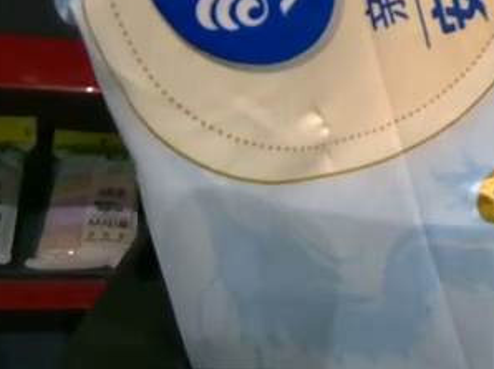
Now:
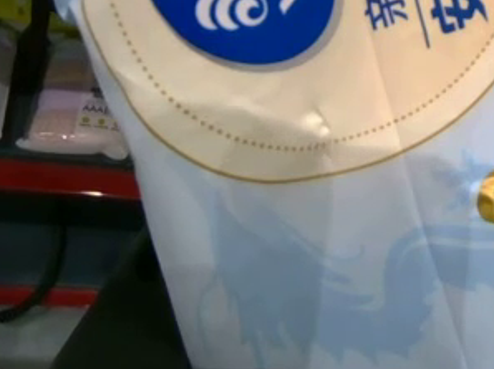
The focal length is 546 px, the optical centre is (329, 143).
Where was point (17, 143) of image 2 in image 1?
[25, 263]
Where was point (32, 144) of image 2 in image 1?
[40, 263]
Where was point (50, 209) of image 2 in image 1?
[61, 316]
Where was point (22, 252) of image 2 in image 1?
[34, 363]
